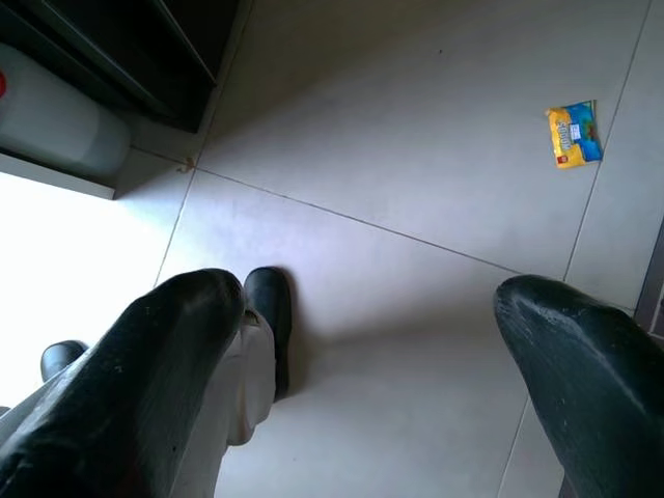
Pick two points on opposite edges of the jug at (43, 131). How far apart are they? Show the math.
Actual size ≈ 10.0 cm
Opposite edges: (26, 158), (73, 87)
Size in the image = √((73 - 26)² + (158 - 87)²) = 85 px
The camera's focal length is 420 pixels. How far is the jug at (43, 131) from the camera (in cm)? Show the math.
Distance from the camera = focal length × actual size / size in the image = 420 × 10.0 / 85 = 49.4 cm
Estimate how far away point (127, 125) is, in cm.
63.2
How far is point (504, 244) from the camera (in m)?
0.618
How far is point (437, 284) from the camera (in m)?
0.621
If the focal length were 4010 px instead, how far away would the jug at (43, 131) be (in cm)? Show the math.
Distance from the camera = focal length × actual size / size in the image = 4010 × 10.0 / 85 = 471.8 cm
